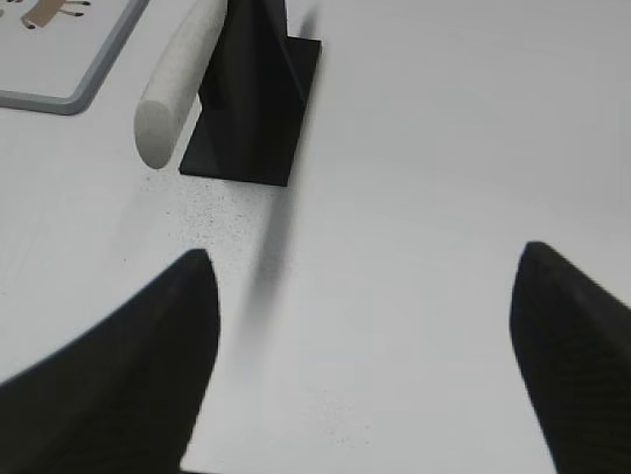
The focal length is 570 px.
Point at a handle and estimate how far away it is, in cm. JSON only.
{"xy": [180, 65], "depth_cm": 27.4}
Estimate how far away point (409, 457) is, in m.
0.312
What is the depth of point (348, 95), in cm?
46.8
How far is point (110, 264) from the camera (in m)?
0.368
